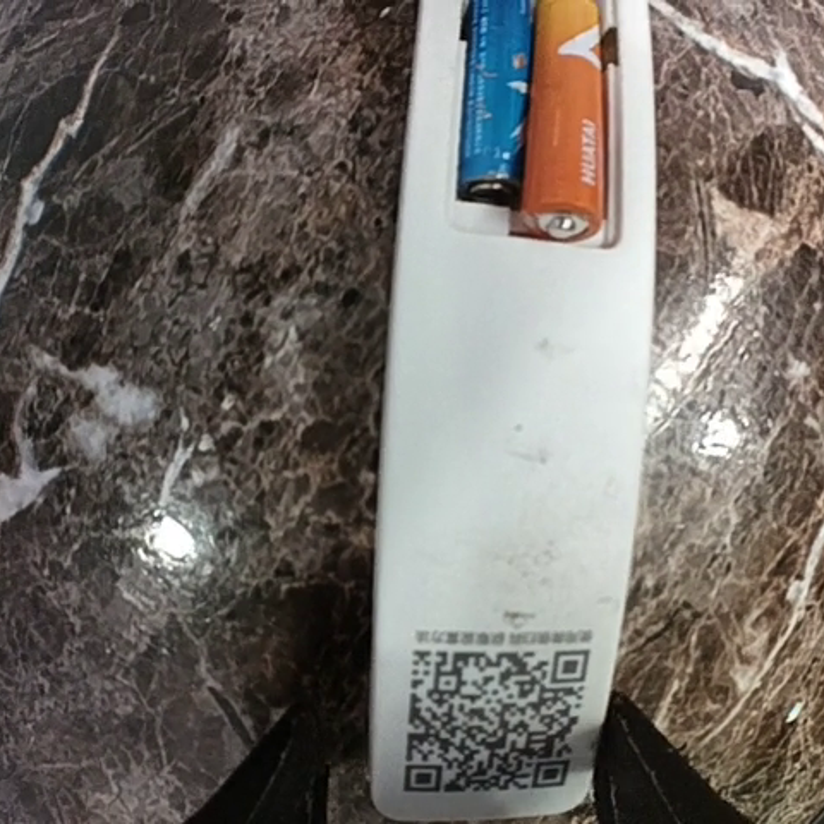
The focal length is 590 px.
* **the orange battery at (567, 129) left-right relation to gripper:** Right.
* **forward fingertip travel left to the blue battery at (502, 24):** 0.027 m.
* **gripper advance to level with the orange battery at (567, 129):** 0.016 m.
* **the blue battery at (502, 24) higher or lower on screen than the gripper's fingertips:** Higher.
